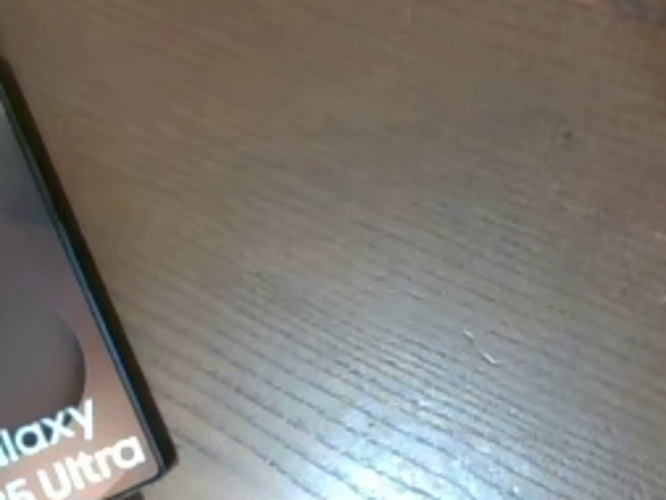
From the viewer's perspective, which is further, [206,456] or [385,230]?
[206,456]

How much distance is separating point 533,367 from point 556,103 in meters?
0.077

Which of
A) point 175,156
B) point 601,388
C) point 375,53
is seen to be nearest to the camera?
point 601,388

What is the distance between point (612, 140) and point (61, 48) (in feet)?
0.633

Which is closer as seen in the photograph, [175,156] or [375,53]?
[375,53]

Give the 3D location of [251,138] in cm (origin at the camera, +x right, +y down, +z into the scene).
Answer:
(-2.7, -3.6, 28.8)

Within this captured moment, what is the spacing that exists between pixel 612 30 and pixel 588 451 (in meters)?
0.121

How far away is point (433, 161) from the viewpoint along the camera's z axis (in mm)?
266

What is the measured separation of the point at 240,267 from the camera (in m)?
0.292

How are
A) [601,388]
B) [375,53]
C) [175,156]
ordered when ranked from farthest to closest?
[175,156] > [375,53] > [601,388]

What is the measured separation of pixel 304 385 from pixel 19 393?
10.5cm

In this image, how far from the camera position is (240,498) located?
0.297 metres

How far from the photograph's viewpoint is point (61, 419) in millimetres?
302

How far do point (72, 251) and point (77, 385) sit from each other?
0.159 ft

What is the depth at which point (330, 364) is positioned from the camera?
282mm

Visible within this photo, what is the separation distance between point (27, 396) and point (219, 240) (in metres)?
0.091

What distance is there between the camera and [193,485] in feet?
0.995

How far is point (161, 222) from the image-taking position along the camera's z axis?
0.302 metres

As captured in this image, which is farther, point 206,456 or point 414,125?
point 206,456

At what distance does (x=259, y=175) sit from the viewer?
28.8 cm

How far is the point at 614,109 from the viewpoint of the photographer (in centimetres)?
24.7

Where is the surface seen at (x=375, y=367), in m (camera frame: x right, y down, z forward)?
(0.014, 0.038, 0.276)

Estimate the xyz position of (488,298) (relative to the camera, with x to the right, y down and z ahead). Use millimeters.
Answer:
(47, 15, 262)
